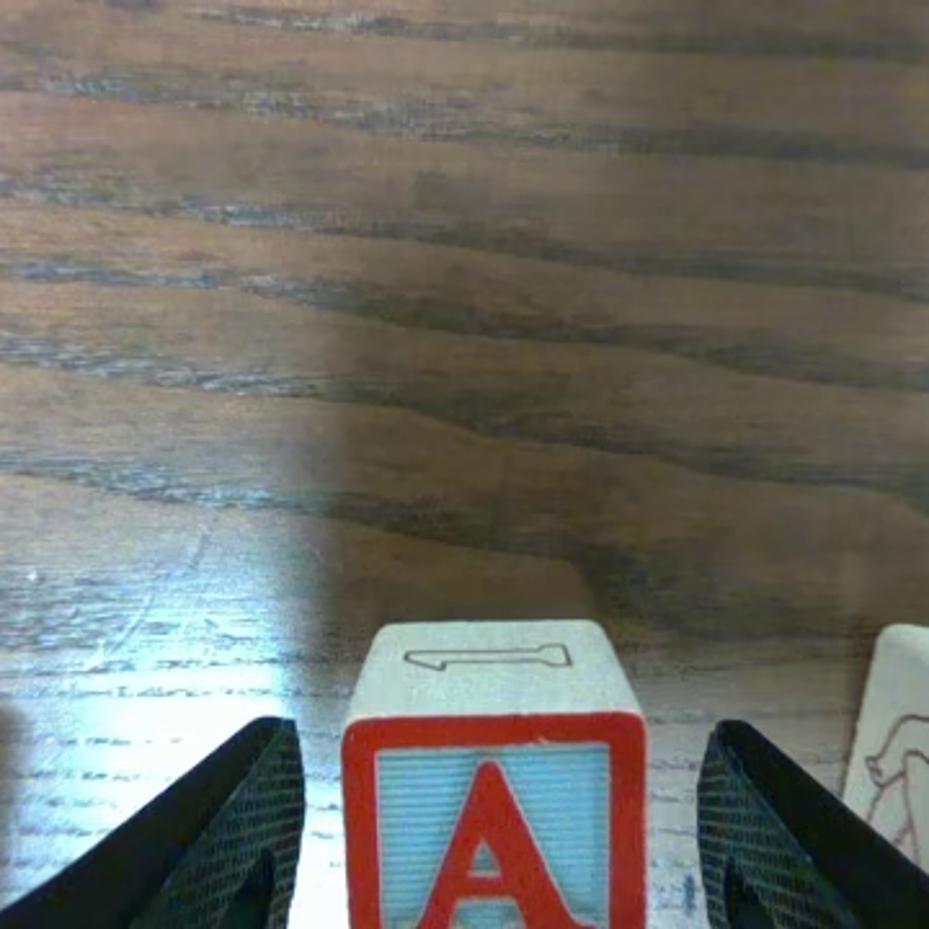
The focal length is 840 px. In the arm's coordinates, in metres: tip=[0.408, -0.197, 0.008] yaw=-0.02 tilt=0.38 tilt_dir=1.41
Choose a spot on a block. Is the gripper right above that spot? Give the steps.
Block: pixel (494, 785)
Spot straight below the gripper: (485, 761)
Gap right in the picture ≈ 0.000 m
Gap up in the picture ≈ 0.004 m
Picture right, in the arm's axes = (cos(yaw), sin(yaw)) = (cos(-0.02), sin(-0.02)) = (1.000, -0.020)
Picture up, in the arm's axes = (-sin(yaw), cos(yaw)) = (0.020, 1.000)
Move = gap right · picture right + gap up · picture up = 0.000 · (1.000, -0.020) + 0.004 · (0.020, 1.000) = (0.000, 0.004) m
Target = tip + move = (0.408, -0.197) + (0.000, 0.004) = (0.408, -0.193) m
Length of the move = √(0.000² + 0.004²) = 0.004 m
Lined up (within 0.02 m)? 0.004 < 0.02, so yes
